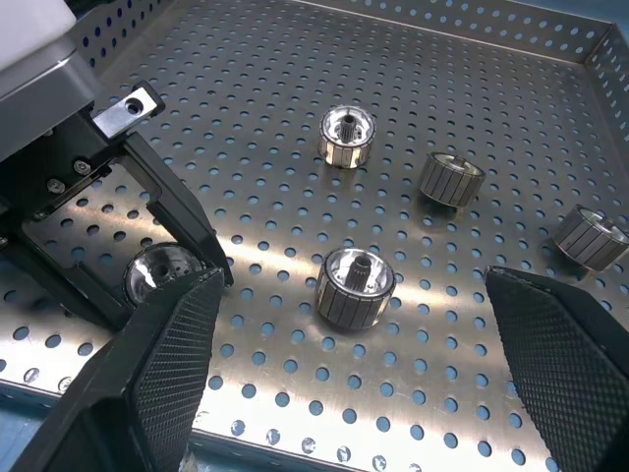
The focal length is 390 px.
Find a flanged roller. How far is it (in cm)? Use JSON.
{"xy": [450, 179], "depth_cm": 23.9}
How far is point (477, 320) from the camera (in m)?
0.218
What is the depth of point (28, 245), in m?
0.153
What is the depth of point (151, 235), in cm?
21.7
